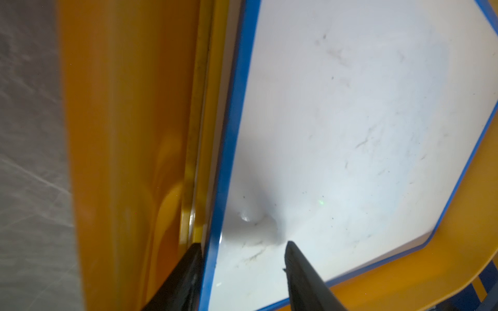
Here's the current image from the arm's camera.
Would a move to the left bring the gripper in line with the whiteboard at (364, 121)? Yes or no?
No
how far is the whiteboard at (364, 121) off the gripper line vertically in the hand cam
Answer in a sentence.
It's 6.0cm up.
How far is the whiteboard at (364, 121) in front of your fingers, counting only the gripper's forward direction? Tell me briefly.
2.9cm or so.
